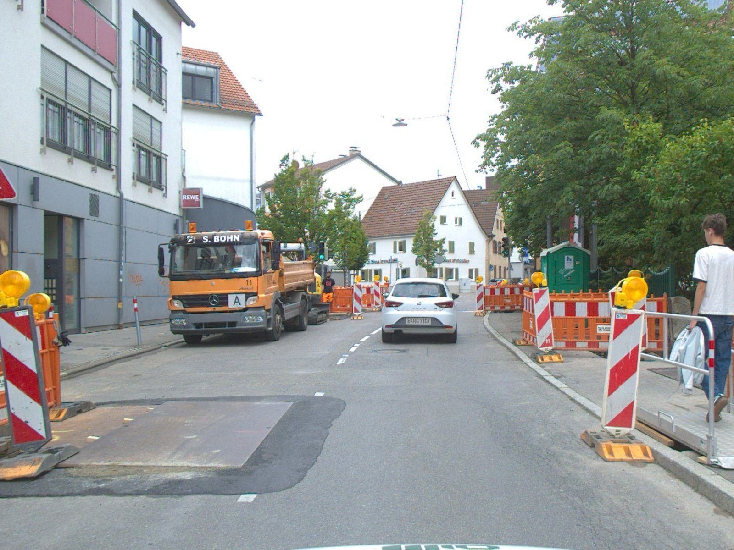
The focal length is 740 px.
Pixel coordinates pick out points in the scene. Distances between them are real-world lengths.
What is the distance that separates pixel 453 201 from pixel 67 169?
55.8 meters

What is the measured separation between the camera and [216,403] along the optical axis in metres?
8.84

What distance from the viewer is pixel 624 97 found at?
1873cm

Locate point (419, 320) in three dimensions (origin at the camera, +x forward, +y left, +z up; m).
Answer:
(16.05, -1.13, -0.93)

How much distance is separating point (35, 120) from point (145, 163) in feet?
21.2

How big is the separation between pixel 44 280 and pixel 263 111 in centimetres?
2695

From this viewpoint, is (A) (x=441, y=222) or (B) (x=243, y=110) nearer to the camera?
(B) (x=243, y=110)

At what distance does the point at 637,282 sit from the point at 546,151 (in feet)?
16.5

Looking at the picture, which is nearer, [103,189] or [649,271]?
[649,271]

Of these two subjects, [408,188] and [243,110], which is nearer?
[243,110]

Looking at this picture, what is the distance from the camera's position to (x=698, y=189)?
12.3m

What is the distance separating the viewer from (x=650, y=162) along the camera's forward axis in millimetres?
13296

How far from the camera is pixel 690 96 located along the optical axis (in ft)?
51.4

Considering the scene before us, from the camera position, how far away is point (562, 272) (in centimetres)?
1898

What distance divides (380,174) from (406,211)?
7.92m

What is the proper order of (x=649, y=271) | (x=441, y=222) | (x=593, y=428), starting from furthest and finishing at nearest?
(x=441, y=222)
(x=649, y=271)
(x=593, y=428)

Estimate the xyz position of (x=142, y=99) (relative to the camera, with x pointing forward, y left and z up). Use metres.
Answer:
(23.36, 6.96, 5.21)

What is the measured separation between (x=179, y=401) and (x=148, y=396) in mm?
1242

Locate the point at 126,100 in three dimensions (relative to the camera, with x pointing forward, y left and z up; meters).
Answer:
(22.08, 7.05, 4.90)

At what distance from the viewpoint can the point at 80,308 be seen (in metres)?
19.3

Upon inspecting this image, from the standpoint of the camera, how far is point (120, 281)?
21393 millimetres

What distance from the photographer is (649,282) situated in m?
14.7

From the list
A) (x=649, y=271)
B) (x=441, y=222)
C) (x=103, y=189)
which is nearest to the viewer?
(x=649, y=271)
